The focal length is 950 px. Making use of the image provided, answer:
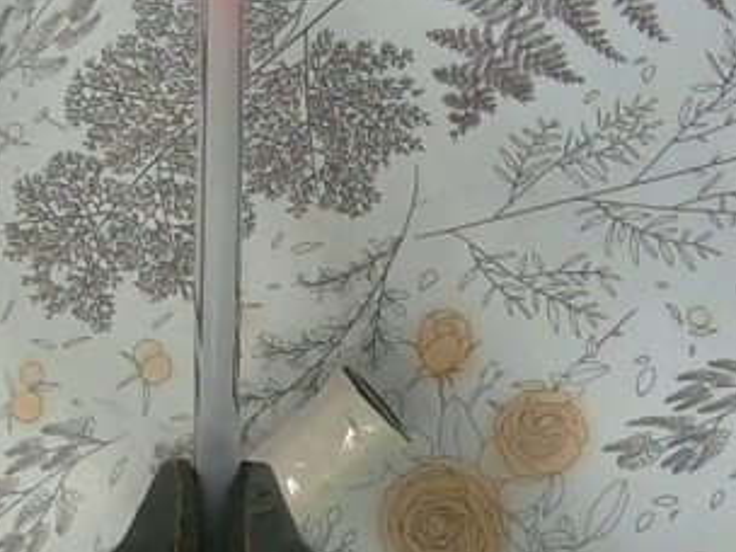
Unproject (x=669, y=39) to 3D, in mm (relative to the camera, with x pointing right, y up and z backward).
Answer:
(86, 68, -299)

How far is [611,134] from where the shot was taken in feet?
0.980

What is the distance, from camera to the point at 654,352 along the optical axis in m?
0.295

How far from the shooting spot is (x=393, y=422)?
28.9cm

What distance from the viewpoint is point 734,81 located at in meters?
0.297

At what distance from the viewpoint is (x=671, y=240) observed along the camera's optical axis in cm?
29.6

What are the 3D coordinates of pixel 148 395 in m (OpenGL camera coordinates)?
(-0.072, -0.039, -0.304)

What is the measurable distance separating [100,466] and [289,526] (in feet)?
0.687

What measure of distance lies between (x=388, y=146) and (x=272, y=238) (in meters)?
0.046

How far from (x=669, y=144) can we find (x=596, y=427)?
8.6 cm

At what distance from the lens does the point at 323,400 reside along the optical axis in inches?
10.94

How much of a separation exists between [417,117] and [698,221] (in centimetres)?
8.8

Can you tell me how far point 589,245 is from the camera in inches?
11.72

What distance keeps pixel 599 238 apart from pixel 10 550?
21.6 centimetres

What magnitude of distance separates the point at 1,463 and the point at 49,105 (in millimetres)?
122

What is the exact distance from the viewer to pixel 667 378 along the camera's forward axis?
29.5cm

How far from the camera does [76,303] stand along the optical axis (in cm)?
30.7

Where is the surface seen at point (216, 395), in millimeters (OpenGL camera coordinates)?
(-22, -17, -135)
